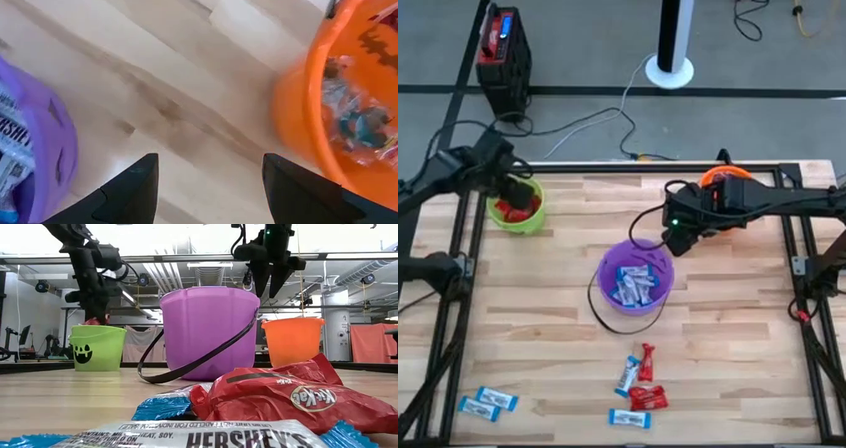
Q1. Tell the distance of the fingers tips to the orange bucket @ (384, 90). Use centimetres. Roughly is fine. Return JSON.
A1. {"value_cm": 25}

